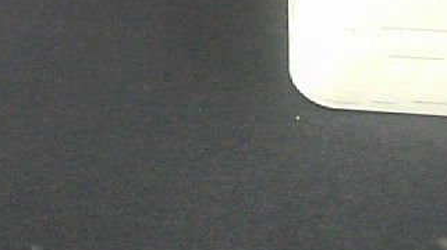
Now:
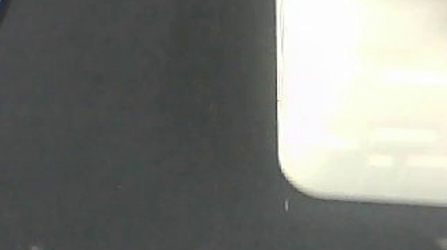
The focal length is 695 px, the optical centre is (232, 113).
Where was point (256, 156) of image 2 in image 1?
[267, 71]
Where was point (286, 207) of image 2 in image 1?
[297, 118]
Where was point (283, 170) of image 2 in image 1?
[294, 81]
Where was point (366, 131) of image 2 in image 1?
[384, 33]
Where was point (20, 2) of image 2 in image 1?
out of view
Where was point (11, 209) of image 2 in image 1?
[15, 119]
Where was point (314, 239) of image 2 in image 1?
[326, 151]
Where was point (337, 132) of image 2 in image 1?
[353, 35]
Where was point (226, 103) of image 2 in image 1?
[235, 19]
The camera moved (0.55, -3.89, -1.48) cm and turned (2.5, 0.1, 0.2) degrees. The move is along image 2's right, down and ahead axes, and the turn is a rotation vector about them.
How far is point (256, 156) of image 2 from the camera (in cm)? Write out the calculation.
Match in image 1: (267, 71)
Lens distortion: small
With the camera's turn undone = (267, 71) rotated by (-2.5, -0.1, -0.2) degrees = (266, 101)
Shift in y = 101 − 156 = -55 px
Pixels from centre = 101 − 113 = -12 px
Depth = (focal length × move down − pixels from centre × move ahead) / shift = (695 × (-3.89) − (-12) × (-1.48)) / (-55) = (-2703.55 − 17.76) / (-55) = -2721.31 / (-55) = 49.5 cm
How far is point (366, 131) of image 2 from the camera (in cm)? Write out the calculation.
Match in image 1: (384, 33)
Lens distortion: small
With the camera's turn undone = (384, 33) rotated by (-2.5, -0.1, -0.2) degrees = (382, 63)
Shift in y = 63 − 131 = -68 px
Pixels from centre = 63 − 113 = -50 px
Depth = (focal length × move down − pixels from centre × move ahead) / shift = (695 × (-3.89) − (-50) × (-1.48)) / (-68) = (-2703.55 − 74) / (-68) = -2777.55 / (-68) = 40.8 cm
